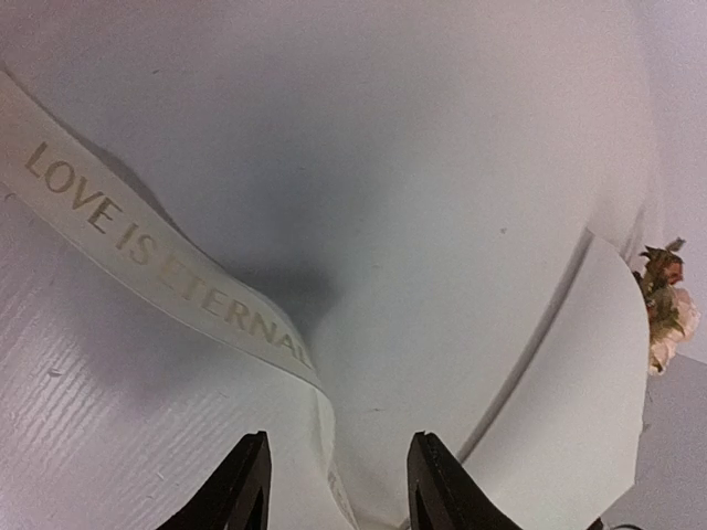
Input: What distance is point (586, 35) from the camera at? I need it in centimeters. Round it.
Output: 22 cm.
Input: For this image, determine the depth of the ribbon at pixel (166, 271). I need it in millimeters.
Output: 111 mm.
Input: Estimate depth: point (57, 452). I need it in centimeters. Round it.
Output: 10 cm.
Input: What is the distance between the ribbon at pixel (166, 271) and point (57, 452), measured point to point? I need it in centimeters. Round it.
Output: 8 cm.
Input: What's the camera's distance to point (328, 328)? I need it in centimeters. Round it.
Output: 15 cm.
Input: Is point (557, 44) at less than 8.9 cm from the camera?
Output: No.
